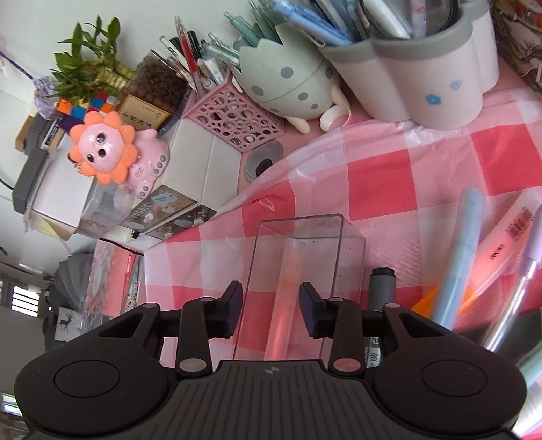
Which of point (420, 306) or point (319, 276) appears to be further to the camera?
point (319, 276)

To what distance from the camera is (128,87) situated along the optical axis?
0.218 metres

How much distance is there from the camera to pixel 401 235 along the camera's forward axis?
166 millimetres

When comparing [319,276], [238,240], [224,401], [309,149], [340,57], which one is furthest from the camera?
[238,240]

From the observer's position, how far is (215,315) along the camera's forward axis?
0.322 feet

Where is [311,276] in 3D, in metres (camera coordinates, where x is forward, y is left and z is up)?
(0.203, -0.032, -0.045)

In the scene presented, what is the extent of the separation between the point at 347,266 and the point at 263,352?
0.110 meters

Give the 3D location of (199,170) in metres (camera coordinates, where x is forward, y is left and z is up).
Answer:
(0.270, 0.076, 0.054)

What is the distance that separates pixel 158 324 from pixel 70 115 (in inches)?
13.21

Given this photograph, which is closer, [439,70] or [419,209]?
[439,70]

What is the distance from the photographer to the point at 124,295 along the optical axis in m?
0.563

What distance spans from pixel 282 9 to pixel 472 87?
5.42 inches

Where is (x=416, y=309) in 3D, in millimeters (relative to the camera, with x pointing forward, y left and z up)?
(132, -86, -53)

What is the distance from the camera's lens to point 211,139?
294 mm

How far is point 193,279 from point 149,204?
0.321 ft

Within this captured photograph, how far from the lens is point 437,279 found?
13.9cm

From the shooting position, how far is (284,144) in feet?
0.936

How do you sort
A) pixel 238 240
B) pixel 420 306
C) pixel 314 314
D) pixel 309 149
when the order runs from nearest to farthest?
pixel 314 314, pixel 420 306, pixel 309 149, pixel 238 240

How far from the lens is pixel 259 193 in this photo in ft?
0.835

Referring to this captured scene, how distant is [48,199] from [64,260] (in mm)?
1386

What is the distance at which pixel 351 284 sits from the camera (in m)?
0.161

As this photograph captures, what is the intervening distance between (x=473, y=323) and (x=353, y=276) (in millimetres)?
88

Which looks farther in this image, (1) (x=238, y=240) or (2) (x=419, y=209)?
(1) (x=238, y=240)
